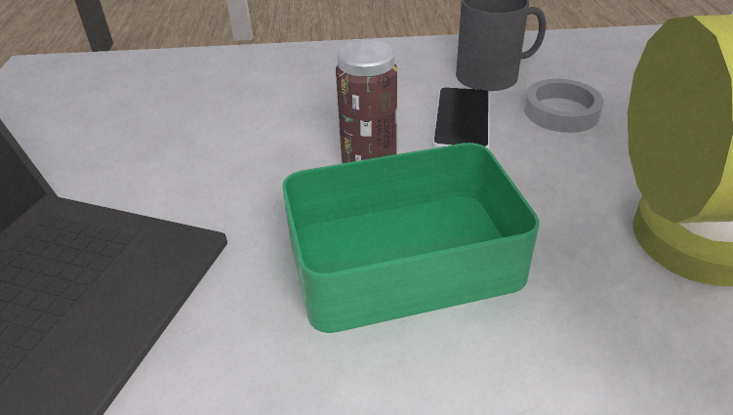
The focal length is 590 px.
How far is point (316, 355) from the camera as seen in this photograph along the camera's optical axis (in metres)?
0.511

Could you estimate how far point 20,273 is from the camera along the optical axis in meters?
0.579

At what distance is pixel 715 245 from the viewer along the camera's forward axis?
549 mm

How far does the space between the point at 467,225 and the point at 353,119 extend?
0.549ft

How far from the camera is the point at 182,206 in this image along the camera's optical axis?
26.32 inches

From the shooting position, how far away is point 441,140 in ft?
2.430

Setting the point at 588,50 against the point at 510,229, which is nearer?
the point at 510,229

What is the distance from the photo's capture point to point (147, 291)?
0.557 metres

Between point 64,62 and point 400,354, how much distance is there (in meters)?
0.760

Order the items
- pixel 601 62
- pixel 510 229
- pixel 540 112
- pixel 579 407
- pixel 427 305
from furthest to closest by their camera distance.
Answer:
pixel 601 62, pixel 540 112, pixel 510 229, pixel 427 305, pixel 579 407

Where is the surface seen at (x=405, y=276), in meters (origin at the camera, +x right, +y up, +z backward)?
(0.033, -0.059, -0.506)

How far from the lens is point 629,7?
2595 millimetres

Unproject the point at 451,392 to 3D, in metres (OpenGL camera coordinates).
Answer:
(0.069, -0.149, -0.481)

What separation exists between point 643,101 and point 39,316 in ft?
1.694

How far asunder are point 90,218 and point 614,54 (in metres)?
0.784

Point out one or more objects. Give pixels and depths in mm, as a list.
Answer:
- mug (494, 38): 795 mm
- bin (405, 225): 630 mm
- phone (462, 117): 779 mm

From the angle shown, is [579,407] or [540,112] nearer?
[579,407]

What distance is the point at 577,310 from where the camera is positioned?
54.0 cm
